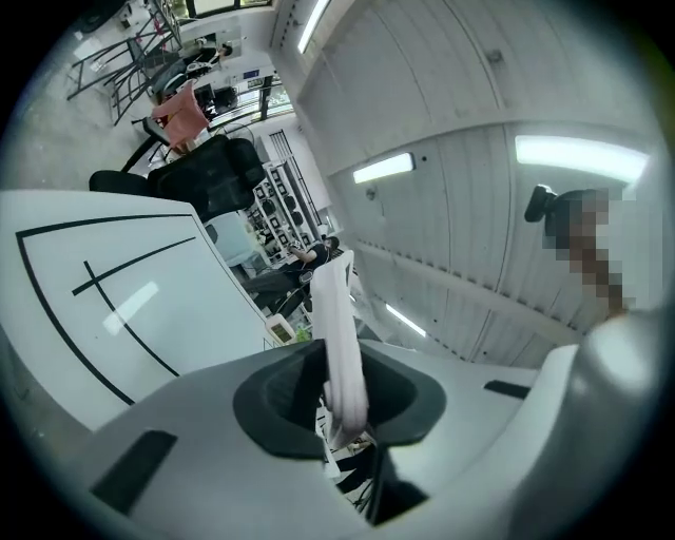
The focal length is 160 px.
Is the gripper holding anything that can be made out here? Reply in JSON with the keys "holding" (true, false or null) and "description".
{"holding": null, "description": "A pale, elongated piece stands up at the dark opening in the middle, but it is unclear whether it is a held object or part of the gripper."}
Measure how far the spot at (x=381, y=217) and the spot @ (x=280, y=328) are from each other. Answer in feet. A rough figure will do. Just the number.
9
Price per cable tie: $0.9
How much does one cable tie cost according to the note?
One cable tie costs $0.9.
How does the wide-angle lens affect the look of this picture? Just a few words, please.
Strong fisheye distortion, dark corners
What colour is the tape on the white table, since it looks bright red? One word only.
Black
